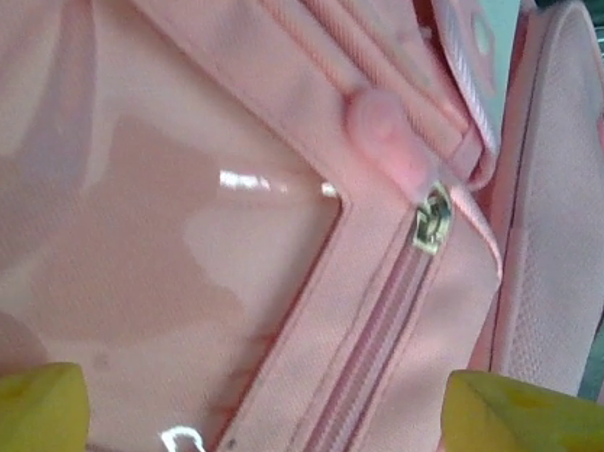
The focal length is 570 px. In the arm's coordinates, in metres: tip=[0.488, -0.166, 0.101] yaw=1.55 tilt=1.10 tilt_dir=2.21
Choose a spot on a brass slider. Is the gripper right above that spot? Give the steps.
Brass slider: pixel (430, 222)
Spot straight below the gripper: (163, 380)
Error right in the picture ≈ 0.059 m
Error up in the picture ≈ 0.031 m
Picture right, in the arm's axes = (cos(yaw), sin(yaw)) = (cos(1.55), sin(1.55)) = (0.021, 1.000)
Picture up, in the arm's axes = (-sin(yaw), cos(yaw)) = (-1.000, 0.021)
Move = error right · picture right + error up · picture up = 0.059 · (0.021, 1.000) + 0.031 · (-1.000, 0.021) = (-0.030, 0.060) m
Target = tip + move = (0.488, -0.166) + (-0.030, 0.060) = (0.458, -0.106) m
Length of the move = √((-0.030)² + 0.060²) = 0.067 m
Lined up (within 0.02 m)? 0.067 ≥ 0.02, so no
